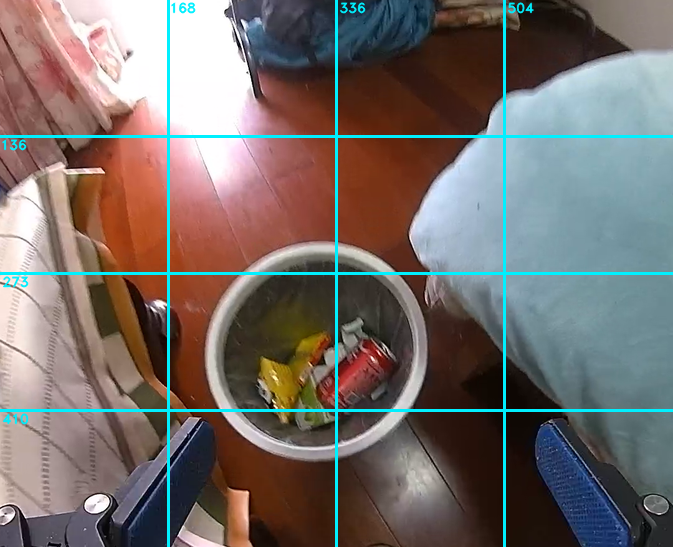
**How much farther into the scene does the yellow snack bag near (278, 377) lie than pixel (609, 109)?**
30.2 centimetres behind.

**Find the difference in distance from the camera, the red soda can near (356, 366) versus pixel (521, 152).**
Something like 29.6 centimetres.

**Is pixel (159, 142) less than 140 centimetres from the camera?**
yes

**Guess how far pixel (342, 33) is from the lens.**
Its depth is about 96.8 centimetres.

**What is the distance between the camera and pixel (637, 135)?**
Maybe 16.0 centimetres.

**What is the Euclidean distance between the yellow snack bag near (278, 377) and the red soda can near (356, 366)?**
About 10.4 centimetres.

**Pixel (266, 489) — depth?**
I'd say 58.3 centimetres.

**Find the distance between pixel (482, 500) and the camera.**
53.4 centimetres.

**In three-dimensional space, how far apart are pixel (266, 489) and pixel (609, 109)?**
~68.8 centimetres

